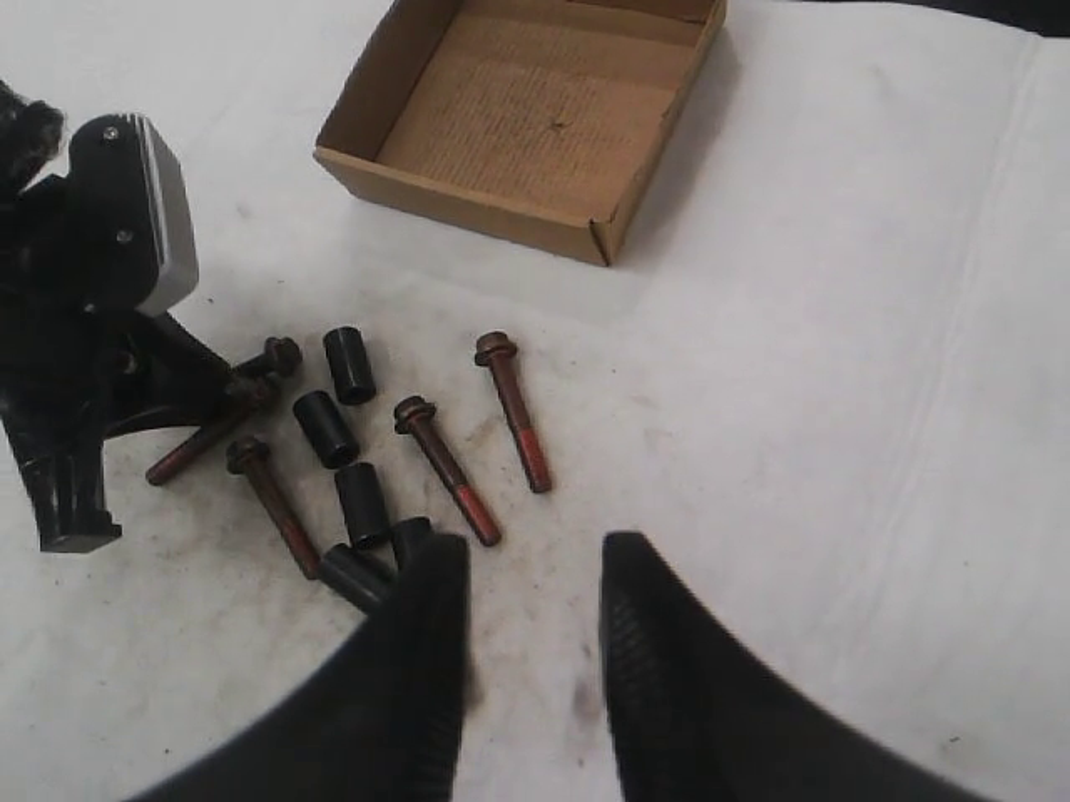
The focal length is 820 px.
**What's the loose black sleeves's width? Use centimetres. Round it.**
approximately 2 cm

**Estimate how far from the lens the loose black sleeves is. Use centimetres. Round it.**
approximately 38 cm

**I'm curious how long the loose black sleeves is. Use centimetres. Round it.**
approximately 4 cm

